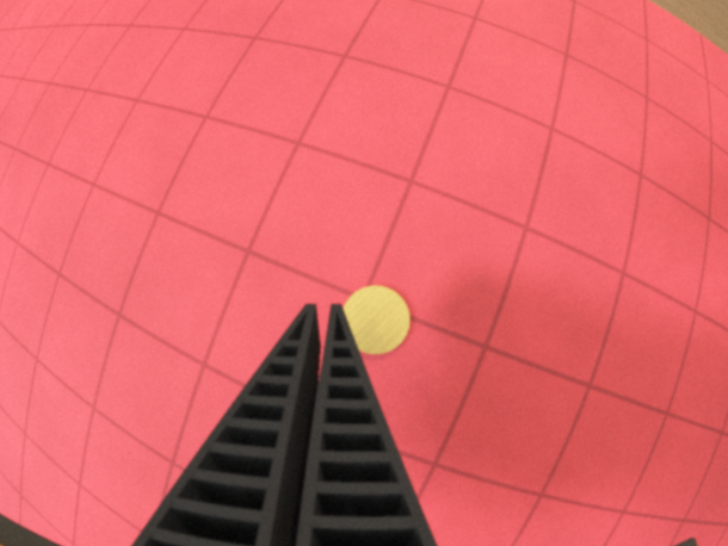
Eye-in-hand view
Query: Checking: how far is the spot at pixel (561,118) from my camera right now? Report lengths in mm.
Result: about 138 mm
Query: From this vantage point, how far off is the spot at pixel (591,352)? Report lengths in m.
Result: about 0.13 m
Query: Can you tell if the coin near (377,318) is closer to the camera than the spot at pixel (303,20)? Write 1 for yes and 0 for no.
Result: 1
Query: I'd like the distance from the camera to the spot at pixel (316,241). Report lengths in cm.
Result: about 14 cm
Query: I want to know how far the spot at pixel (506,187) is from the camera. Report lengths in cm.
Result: about 14 cm
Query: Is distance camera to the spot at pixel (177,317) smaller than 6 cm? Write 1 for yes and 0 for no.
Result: 0
